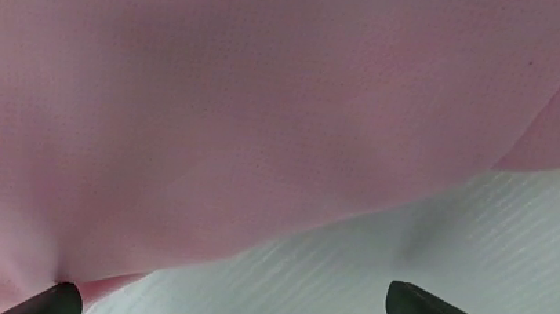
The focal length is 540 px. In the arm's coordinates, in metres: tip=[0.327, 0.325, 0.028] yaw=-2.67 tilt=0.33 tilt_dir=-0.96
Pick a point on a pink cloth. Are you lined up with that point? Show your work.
Pink cloth: pixel (88, 87)
Spot straight below the gripper: (234, 264)
Gap right in the image ≈ -0.033 m
Gap up in the image ≈ 0.057 m
Image right, in the arm's axes = (cos(yaw), sin(yaw)) = (cos(-2.67), sin(-2.67)) = (-0.891, -0.454)
Image up, in the arm's axes = (-sin(yaw), cos(yaw)) = (0.454, -0.891)
Move = gap right · image right + gap up · image up = -0.033 · (-0.891, -0.454) + 0.057 · (0.454, -0.891) = (0.055, -0.036) m
New position = tip + move = (0.327, 0.325) + (0.055, -0.036) = (0.382, 0.289) m
Distance to move = √(0.055² + (-0.036)²) = 0.066 m
Lined up (within 0.02 m)? 0.066 ≥ 0.02, so no
